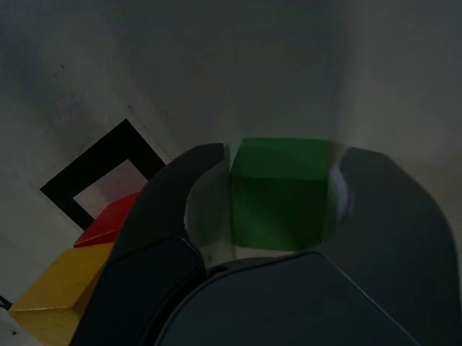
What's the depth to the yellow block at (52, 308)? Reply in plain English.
From where the picture was taken, the yellow block at (52, 308) is about 116 mm away.
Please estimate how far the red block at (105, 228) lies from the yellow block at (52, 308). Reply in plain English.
The actual distance between the red block at (105, 228) and the yellow block at (52, 308) is close to 51 mm.
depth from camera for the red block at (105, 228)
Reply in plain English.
The estimated depth of the red block at (105, 228) from the camera is 161 mm.
